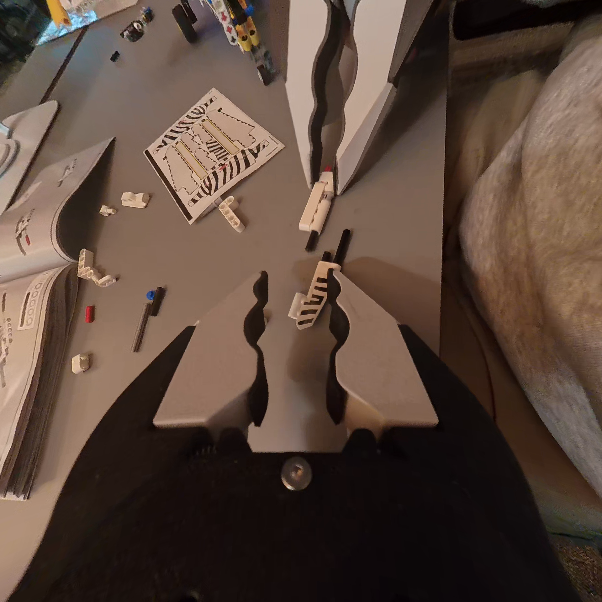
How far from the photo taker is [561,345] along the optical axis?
0.131m

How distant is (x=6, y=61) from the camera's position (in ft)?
10.001

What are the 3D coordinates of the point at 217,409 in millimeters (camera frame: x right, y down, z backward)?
(-22, 28, -66)

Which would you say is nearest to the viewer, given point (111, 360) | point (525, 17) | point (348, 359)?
point (348, 359)

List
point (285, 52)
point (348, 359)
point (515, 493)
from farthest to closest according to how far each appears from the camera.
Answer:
point (285, 52) > point (348, 359) > point (515, 493)

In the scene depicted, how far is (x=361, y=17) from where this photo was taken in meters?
0.128

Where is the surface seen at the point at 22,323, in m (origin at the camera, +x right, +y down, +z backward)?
(-0.241, 0.020, -0.219)

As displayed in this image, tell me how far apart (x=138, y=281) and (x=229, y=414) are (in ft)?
0.669

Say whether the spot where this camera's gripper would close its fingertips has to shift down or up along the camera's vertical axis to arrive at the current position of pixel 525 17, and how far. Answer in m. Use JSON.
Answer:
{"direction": "up", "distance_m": 0.262}

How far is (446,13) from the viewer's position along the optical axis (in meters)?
0.204

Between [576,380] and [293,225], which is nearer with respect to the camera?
[576,380]

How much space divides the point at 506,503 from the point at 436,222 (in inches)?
5.71

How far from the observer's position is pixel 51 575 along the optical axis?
0.041 meters

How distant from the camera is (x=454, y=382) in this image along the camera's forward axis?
0.242 feet

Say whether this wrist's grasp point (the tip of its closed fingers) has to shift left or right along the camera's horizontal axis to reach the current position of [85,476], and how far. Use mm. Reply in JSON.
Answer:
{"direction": "left", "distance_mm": 45}

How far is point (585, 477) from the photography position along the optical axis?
14.8 centimetres

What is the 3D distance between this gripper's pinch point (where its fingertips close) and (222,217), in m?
0.107

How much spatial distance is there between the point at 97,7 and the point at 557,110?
2.468 ft

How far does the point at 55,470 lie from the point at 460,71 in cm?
48.0

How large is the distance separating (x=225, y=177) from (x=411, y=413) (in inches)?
8.95

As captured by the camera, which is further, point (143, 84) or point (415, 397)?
point (143, 84)

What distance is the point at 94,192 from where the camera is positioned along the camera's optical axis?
0.286m

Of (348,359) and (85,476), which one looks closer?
(85,476)

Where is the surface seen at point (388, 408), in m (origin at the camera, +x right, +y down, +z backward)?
(0.023, 0.028, -0.067)

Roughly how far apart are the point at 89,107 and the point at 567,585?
0.567m

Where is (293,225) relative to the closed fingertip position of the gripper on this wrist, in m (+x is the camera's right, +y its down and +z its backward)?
(-0.006, -0.042, -0.036)

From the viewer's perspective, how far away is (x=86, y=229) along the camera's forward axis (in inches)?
10.56
